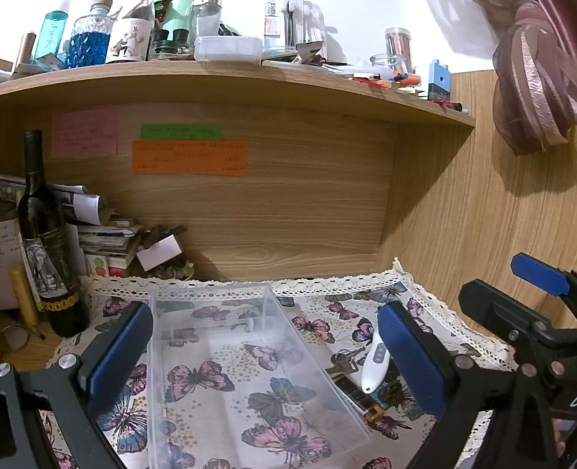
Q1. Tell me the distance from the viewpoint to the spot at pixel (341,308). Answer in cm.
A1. around 44.8 centimeters

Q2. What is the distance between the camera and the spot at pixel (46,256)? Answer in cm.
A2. around 23.7 centimeters

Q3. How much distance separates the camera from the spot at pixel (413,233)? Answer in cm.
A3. around 49.4 centimeters

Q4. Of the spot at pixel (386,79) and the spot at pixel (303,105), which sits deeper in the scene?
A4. the spot at pixel (303,105)

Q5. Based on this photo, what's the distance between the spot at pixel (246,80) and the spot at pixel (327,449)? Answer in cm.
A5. around 37.5 centimeters

